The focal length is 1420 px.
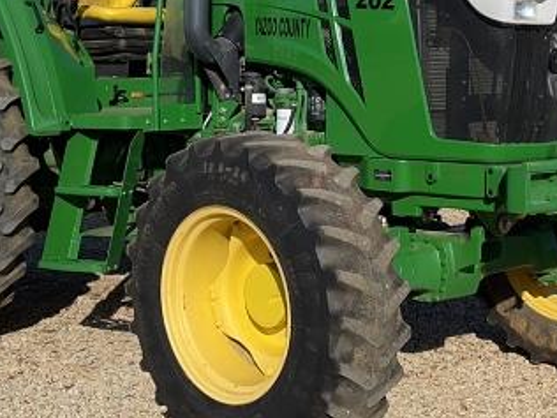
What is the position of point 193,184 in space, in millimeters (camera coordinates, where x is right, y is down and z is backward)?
(-277, -81, -4603)

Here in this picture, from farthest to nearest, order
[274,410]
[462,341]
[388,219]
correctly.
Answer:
[462,341]
[388,219]
[274,410]

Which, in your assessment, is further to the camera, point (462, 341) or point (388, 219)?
point (462, 341)

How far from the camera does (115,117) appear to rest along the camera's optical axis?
18.1 ft

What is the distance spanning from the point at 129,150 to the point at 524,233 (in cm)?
156

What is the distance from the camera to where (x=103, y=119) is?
5.53 metres

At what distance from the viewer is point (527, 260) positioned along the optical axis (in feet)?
17.3

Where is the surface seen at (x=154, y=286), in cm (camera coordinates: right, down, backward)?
(-41, 26, -473)

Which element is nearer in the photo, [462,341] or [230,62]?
[230,62]

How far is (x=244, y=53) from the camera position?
5.30m

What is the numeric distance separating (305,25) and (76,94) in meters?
1.12

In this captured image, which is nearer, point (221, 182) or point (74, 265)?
point (221, 182)

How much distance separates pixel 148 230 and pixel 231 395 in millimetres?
618

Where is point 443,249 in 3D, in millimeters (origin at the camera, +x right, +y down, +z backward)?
(555, 135, -4784)

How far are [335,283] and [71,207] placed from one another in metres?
1.77

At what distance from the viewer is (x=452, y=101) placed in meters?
4.81

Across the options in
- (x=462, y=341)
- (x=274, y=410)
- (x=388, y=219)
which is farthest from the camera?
(x=462, y=341)

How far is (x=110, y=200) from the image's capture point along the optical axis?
5716mm

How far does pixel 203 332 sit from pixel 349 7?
48.4 inches

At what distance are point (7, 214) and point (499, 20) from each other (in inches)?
79.5

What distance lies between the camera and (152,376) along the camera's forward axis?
15.9ft

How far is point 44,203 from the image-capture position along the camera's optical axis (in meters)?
6.12

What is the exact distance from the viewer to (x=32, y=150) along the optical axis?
230 inches
